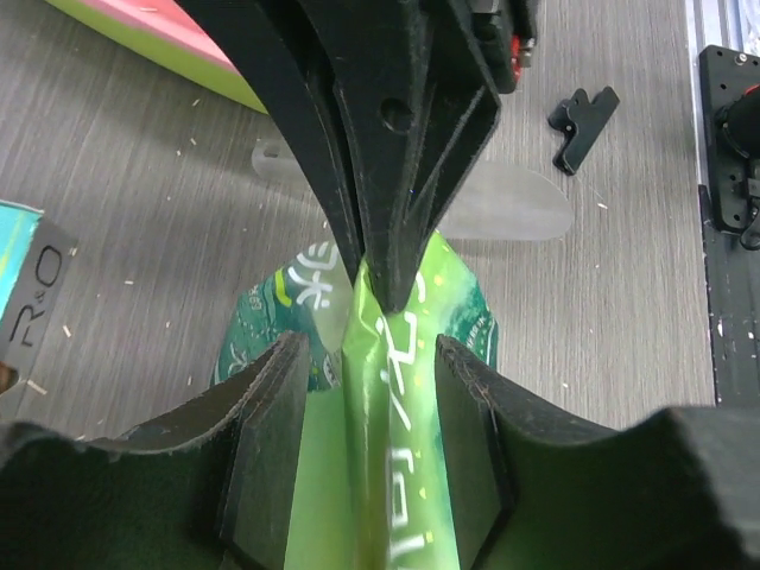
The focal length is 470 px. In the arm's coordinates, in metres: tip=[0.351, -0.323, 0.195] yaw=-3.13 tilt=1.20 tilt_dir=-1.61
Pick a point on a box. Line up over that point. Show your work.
Box: pixel (36, 249)
Spot straight below the gripper: (370, 344)
Gap right in the image ≈ -0.180 m
Gap up in the image ≈ 0.076 m
Image right, in the arm's axes = (cos(yaw), sin(yaw)) = (cos(-3.13), sin(-3.13)) = (-1.000, -0.012)
Image up, in the arm's axes = (-sin(yaw), cos(yaw)) = (0.012, -1.000)
Move = gap right × image right + gap up × image up = -0.180 × (-1.000, -0.012) + 0.076 × (0.012, -1.000) = (0.181, -0.074) m
Goal = tip + move = (0.351, -0.323) + (0.181, -0.074) = (0.532, -0.397) m
Length of the move = √(0.181² + (-0.074)²) = 0.196 m
Lined up before the move (within 0.02 m)? 0.196 ≥ 0.02, so no
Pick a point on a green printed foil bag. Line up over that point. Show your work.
Green printed foil bag: pixel (371, 499)
Spot straight below the gripper: (370, 344)
Gap right in the image ≈ 0.001 m
Gap up in the image ≈ -0.046 m
Image right, in the arm's axes = (cos(yaw), sin(yaw)) = (cos(-3.13), sin(-3.13)) = (-1.000, -0.012)
Image up, in the arm's axes = (-sin(yaw), cos(yaw)) = (0.012, -1.000)
Move = gap right × image right + gap up × image up = 0.001 × (-1.000, -0.012) + (-0.046) × (0.012, -1.000) = (-0.002, 0.046) m
Goal = tip + move = (0.351, -0.323) + (-0.002, 0.046) = (0.349, -0.277) m
Length of the move = √((-0.002)² + 0.046²) = 0.046 m
Lined up before the move (within 0.02 m)? 0.046 ≥ 0.02, so no
